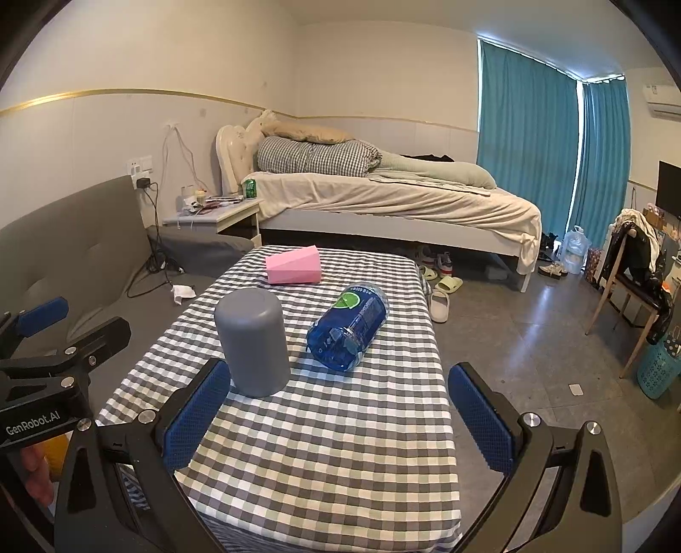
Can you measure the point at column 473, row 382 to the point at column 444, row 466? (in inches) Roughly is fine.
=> ~7 in
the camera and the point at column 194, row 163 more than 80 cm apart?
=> yes
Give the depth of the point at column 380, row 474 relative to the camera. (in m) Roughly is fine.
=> ~0.18 m
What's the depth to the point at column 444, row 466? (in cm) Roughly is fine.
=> ~18 cm
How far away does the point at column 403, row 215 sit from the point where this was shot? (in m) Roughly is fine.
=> ~1.45 m
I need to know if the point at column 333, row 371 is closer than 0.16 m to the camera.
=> no
